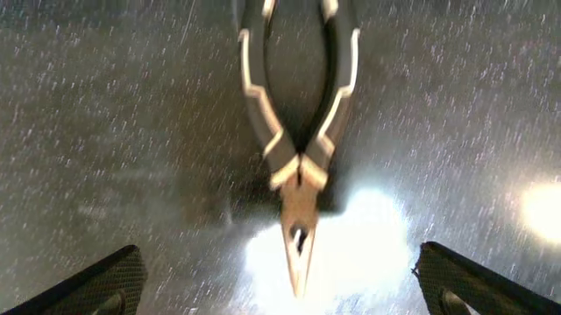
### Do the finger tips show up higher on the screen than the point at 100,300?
Yes

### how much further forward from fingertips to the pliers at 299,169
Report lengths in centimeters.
Approx. 5.0 cm

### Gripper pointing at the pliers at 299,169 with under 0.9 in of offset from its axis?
Yes

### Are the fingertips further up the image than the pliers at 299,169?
No

